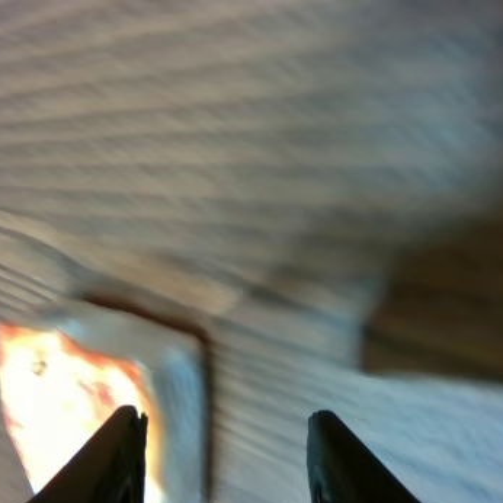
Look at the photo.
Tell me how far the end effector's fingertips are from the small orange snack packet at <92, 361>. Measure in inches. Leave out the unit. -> 1.6
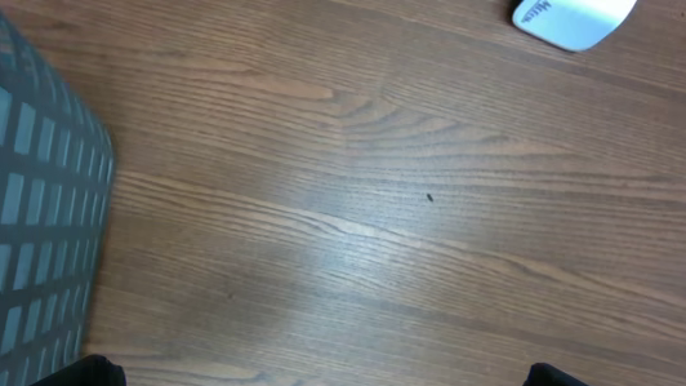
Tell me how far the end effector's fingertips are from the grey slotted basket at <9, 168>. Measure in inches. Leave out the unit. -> 8.0
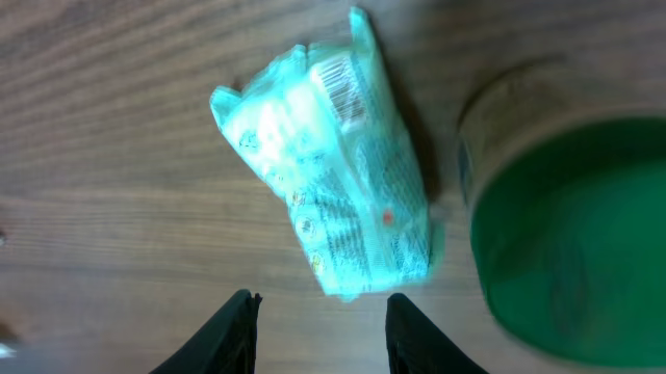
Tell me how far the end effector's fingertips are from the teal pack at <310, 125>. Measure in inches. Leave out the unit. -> 2.7
